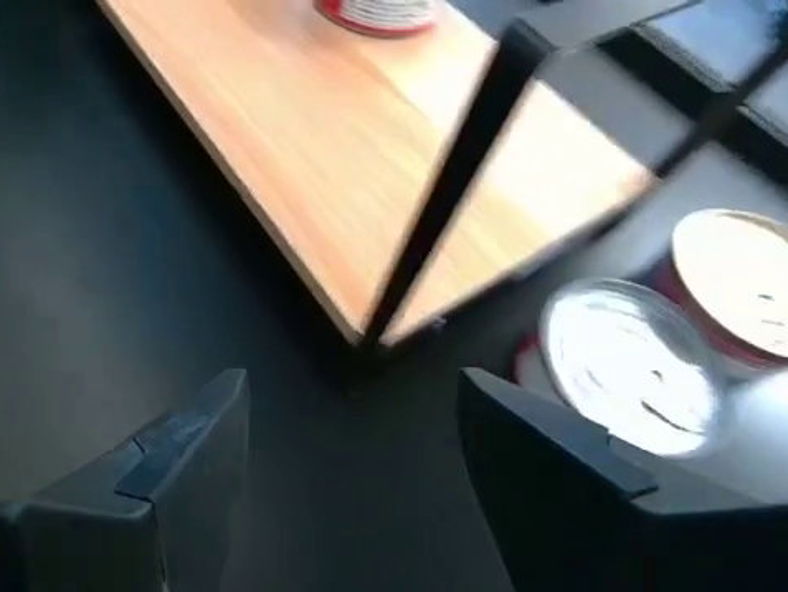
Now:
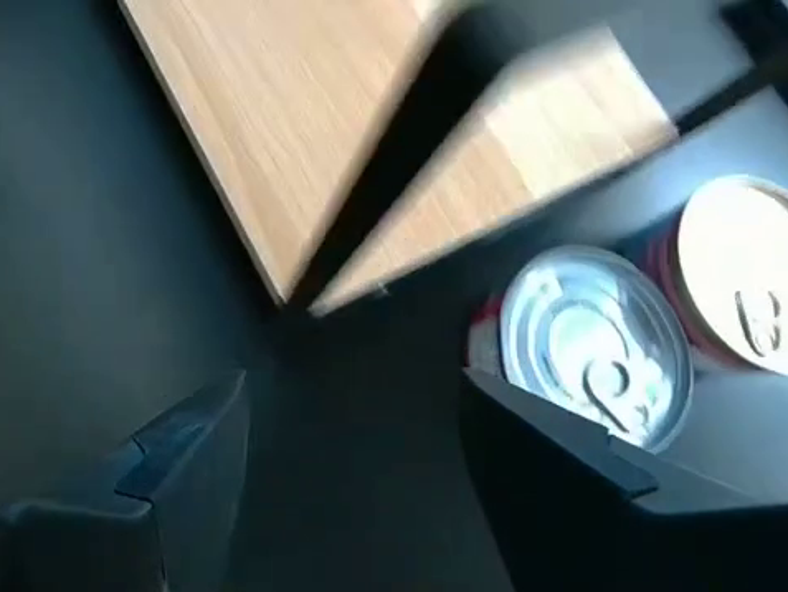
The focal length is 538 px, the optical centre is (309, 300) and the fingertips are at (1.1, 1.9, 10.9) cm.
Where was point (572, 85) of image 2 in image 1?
[562, 151]
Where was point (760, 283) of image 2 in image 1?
[759, 288]
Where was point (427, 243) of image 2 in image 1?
[470, 280]
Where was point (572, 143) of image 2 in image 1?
[573, 194]
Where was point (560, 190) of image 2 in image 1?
[575, 230]
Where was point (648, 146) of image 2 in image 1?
[636, 190]
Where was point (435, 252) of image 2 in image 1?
[478, 287]
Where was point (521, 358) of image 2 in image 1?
[567, 374]
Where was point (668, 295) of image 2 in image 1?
[685, 309]
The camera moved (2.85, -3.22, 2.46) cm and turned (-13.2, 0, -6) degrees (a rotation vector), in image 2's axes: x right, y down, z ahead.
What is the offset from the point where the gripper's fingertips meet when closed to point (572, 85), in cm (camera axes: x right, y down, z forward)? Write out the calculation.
In image 1: (562, 151)
Lens distortion: small
With the camera's turn undone = (562, 151) rotated by (13.2, 0, 6) degrees = (608, 37)
Parallax in y = 37 - 85 = -48 px
Pixels from centre = 37 - 300 = -263 px
Depth = (focal length × move down - pixels from centre × move ahead) / parallax = (538 × (-3.22) - (-263) × 2.46) / (-48) = (-1732.36 - (-646.98)) / (-48) = -1085.38 / (-48) = 22.6 cm
Right of the camera = (x - centre x) × depth / focal length = (572 - 309) × 22.6 / 538 = 11.0 cm
Down from the camera = (y - centre y) × depth / focal length = (85 - 300) × 22.6 / 538 = -9.0 cm
From the fingertips = (right, down, depth) - fingertips = (11.0, -9.0, 22.6) - (1.1, 1.9, 10.9) = (9.9, -10.9, 11.7) cm
Between the fingers? no
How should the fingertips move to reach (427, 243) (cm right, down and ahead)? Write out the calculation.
In image 1: (470, 280)
Lens distortion: small
With the camera's turn undone = (470, 280) rotated by (13.2, 0, 6) degrees = (483, 171)
Parallax in y = 171 - 243 = -72 px
Pixels from centre = 171 - 300 = -129 px
Depth = (focal length × move down - pixels from centre × move ahead) / parallax = (538 × (-3.22) - (-129) × 2.46) / (-72) = (-1732.36 - (-317.34)) / (-72) = -1415.02 / (-72) = 19.7 cm
Right of the camera = (x - centre x) × depth / focal length = (427 - 309) × 19.7 / 538 = 4.3 cm
Down from the camera = (y - centre y) × depth / focal length = (243 - 300) × 19.7 / 538 = -2.1 cm
From the fingertips = (right, down, depth) - fingertips = (4.3, -2.1, 19.7) - (1.1, 1.9, 10.9) = (3.2, -4.0, 8.8) cm
Between the fingers? no
